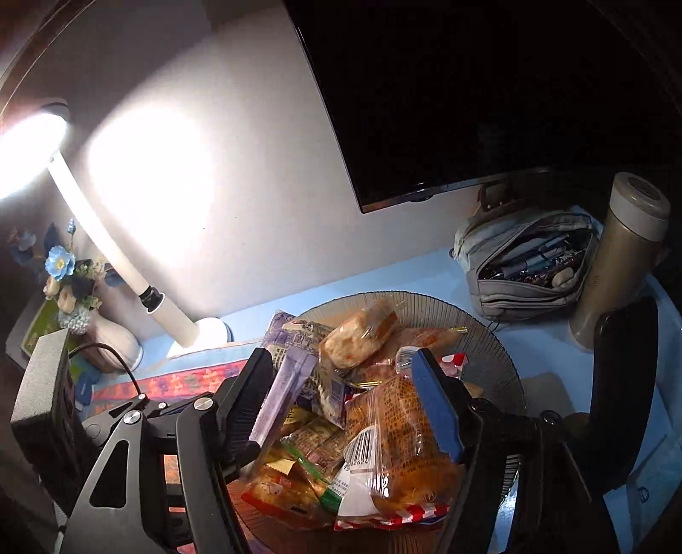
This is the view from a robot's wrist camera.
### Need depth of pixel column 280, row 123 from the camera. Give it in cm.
about 26.9 cm

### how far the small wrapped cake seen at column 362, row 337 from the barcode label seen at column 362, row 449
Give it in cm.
about 9.2 cm

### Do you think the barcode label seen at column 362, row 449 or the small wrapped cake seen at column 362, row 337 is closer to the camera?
the barcode label

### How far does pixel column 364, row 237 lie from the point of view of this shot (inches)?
about 15.3 in

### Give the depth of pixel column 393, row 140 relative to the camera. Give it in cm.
about 19.5 cm

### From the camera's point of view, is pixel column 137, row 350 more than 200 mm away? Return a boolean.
true

